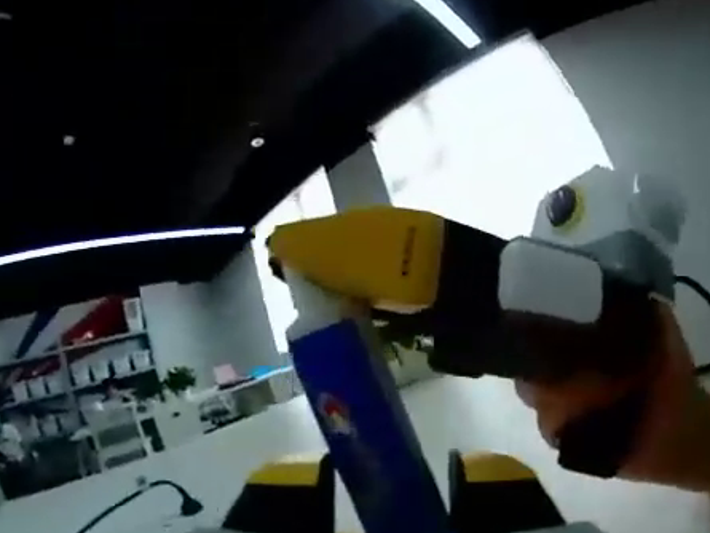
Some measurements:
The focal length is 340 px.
- Please tell me the depth of the point at (366,181) as seen from the camera. (Unit: centimetres)
- 311 centimeters
- How far off is the point at (493,63) from the point at (600,109)? (Unit: centimetres)
- 93 centimeters
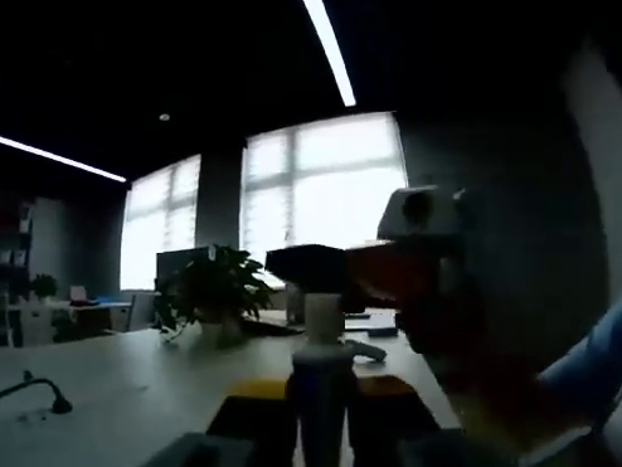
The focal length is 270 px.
- Please tell me the depth of the point at (174,418) as seen from the camera. (Unit: centimetres)
- 30 centimeters
- How far off is the point at (174,418) from the point at (480,151)? (Unit: centimetres)
- 284 centimeters
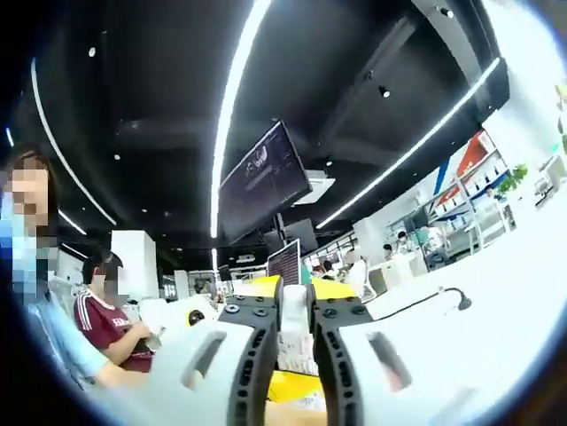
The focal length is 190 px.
- Please tell me the depth of the point at (227,57) as seen from the camera. (Unit: centimetres)
- 164 centimeters
- How far off is the point at (379,81) from the point at (253,153)? (Unit: centimetres)
- 244 centimeters
